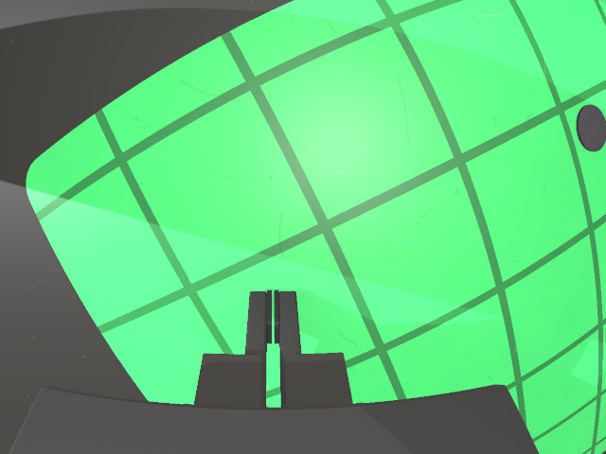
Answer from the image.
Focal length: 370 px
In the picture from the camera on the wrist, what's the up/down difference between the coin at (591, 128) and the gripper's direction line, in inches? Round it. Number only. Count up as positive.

3

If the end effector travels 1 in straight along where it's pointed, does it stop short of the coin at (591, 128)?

No.

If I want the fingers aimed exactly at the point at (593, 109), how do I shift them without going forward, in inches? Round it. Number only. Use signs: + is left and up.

-5, 3

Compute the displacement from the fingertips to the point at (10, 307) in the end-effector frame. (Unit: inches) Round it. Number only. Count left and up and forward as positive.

5, -1, 0

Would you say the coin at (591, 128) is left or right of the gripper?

right

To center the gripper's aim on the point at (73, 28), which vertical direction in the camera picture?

up

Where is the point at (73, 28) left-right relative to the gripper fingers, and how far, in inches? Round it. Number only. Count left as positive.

3

